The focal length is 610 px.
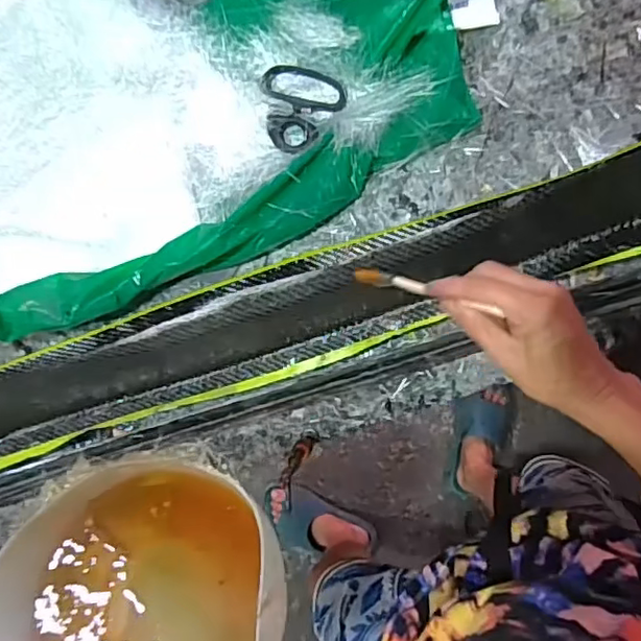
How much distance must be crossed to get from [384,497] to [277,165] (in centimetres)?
96.4

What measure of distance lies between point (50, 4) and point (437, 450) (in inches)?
43.09

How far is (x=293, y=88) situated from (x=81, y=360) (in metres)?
0.342

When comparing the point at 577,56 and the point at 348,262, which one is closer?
the point at 348,262

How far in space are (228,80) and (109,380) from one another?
0.320m

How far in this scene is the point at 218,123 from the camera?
24.73 inches

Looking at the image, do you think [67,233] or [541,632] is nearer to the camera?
[541,632]

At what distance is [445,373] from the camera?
0.606 meters

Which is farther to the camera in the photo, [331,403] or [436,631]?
[331,403]

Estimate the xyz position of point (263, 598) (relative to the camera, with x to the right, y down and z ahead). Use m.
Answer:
(-0.032, 0.158, 0.351)

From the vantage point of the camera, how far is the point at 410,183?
0.614 meters

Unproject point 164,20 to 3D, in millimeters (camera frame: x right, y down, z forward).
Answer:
(-160, -308, 630)

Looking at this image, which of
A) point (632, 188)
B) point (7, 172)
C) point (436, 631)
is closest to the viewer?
point (436, 631)

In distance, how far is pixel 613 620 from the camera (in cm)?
38.3

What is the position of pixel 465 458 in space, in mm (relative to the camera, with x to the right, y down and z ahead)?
(306, 292, 1288)

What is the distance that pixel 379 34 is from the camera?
0.583 meters

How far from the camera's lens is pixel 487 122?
605 mm

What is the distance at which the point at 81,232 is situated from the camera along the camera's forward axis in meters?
0.633

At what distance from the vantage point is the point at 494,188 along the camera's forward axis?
1.977 ft

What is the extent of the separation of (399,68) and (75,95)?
343mm

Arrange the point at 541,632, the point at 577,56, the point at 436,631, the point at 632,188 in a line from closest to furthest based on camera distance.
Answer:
the point at 541,632, the point at 436,631, the point at 632,188, the point at 577,56

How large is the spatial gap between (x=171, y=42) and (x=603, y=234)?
468 mm

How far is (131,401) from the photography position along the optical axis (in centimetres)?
62.2
